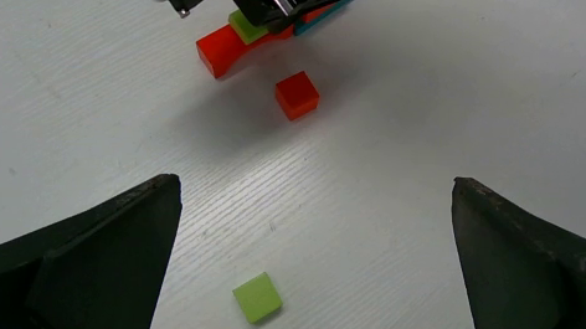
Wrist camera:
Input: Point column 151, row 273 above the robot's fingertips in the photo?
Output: No
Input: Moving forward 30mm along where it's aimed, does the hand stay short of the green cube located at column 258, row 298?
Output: yes
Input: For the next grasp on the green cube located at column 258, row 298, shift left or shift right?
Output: Left!
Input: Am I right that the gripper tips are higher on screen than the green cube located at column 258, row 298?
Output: Yes
